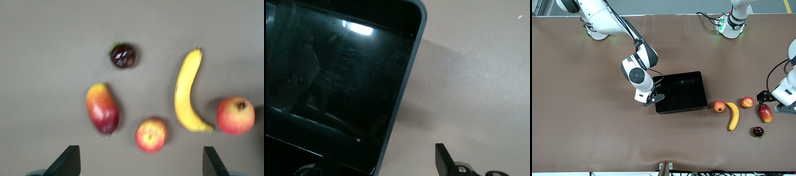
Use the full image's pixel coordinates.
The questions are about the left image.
How deep is the apple at [151, 135] relative to the fingertips, in the gripper's pointing direction?

27.4 centimetres.

Need the left-right offset of the apple at [151, 135] wrt the fingertips.

0.3 centimetres right.

